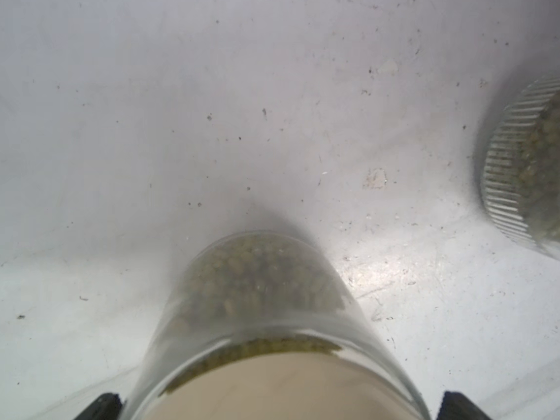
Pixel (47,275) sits 14.6 centimeters from the camera.
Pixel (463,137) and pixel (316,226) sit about 7.8 centimeters from each other.
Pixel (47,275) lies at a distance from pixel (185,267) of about 6.1 centimeters.
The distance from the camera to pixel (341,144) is 15.2 centimeters.
